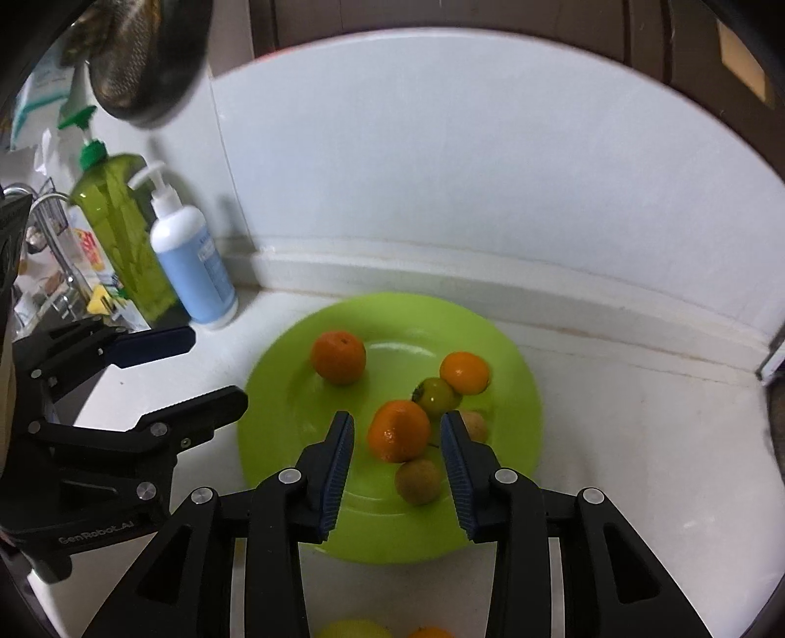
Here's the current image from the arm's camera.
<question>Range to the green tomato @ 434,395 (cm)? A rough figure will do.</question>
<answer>~19 cm</answer>
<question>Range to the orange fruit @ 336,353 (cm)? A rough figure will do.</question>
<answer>~21 cm</answer>
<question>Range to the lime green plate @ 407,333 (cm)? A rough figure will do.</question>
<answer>~26 cm</answer>
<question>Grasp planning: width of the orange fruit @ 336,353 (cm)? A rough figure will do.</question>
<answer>~4 cm</answer>
